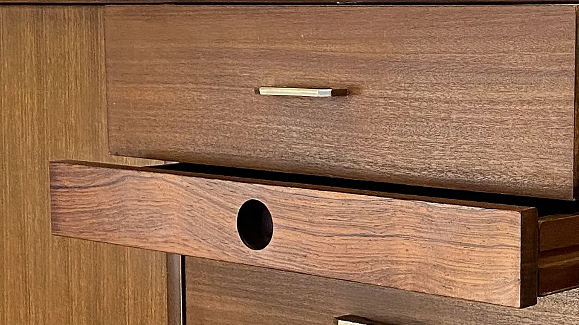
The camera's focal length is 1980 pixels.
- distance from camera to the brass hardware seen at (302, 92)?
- roughly 1.45 m
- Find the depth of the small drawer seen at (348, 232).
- roughly 1.36 m
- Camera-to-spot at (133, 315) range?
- roughly 1.71 m
